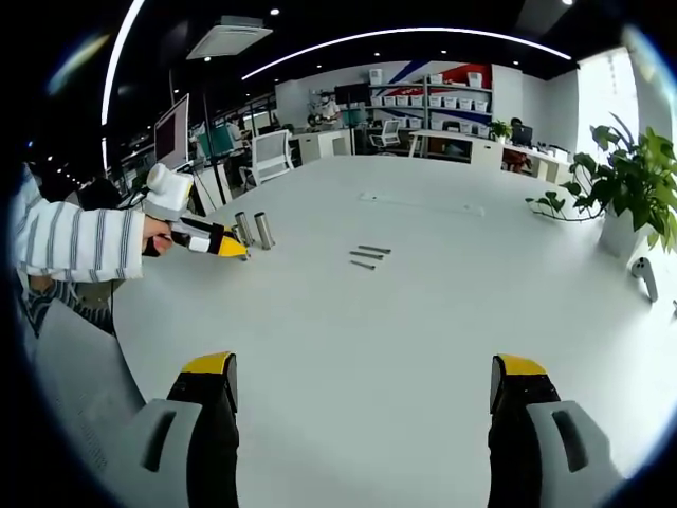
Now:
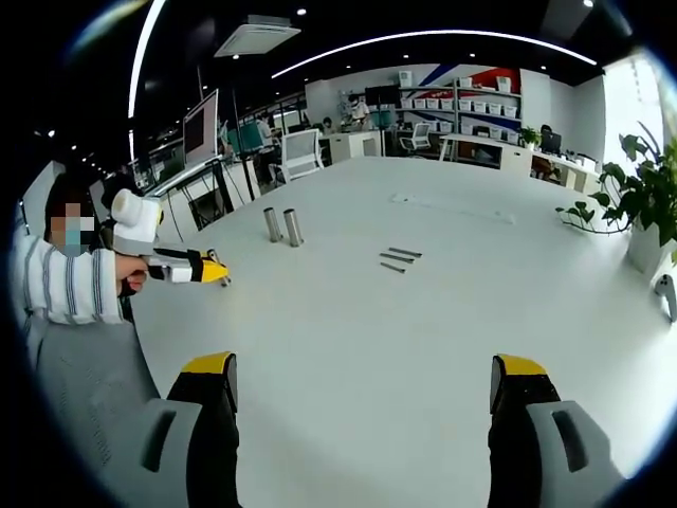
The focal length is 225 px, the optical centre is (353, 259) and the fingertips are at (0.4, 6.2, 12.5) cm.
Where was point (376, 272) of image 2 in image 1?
[348, 271]
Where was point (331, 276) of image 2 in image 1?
[304, 277]
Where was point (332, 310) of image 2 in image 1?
[306, 310]
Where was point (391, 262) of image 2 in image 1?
[361, 260]
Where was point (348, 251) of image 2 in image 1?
[319, 251]
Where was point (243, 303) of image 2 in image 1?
[220, 307]
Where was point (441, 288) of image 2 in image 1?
[412, 283]
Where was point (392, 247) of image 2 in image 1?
[362, 244]
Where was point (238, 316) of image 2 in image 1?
[217, 321]
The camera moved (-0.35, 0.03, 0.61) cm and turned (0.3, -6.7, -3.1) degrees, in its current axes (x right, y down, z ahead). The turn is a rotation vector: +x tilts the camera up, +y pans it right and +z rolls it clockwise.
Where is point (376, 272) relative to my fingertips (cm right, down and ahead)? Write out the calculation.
Same point in image 1: (348, 271)
Lens distortion: small
Corrected for the turn = (348, 271) rotated by (-0.3, 6.7, 3.1) degrees = (374, 273)
Parallax in x = 374 − 376 = -2 px, too small to triangulate
Depth ≈ 30.2 cm
Right of the camera ≈ 3.1 cm
Down from the camera ≈ 1.9 cm
Offset = (right, down, depth) − fingertips = (3.1, 1.9, 30.2) − (0.4, 6.2, 12.5) = (2.7, -4.3, 17.7) cm
Would closing now pinch that exact spot? no
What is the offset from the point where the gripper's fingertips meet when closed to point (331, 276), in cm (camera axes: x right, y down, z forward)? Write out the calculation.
Same point in image 1: (304, 277)
Lens distortion: small
Corrected for the turn = (304, 277) rotated by (-0.3, 6.7, 3.1) degrees = (330, 276)
Parallax in x = 330 − 331 = -1 px, too small to triangulate
Depth ≈ 30.5 cm
Right of the camera = (x − centre x) × depth ÷ focal length = (331 − 353) × 30.5 ÷ 225 = -3.0 cm
Down from the camera = (y − centre y) × depth ÷ focal length = (276 − 259) × 30.5 ÷ 225 = 2.3 cm
Offset = (right, down, depth) − fingertips = (-3.0, 2.3, 30.5) − (0.4, 6.2, 12.5) = (-3.4, -3.9, 18.0) cm
Would closing now pinch that exact spot? no
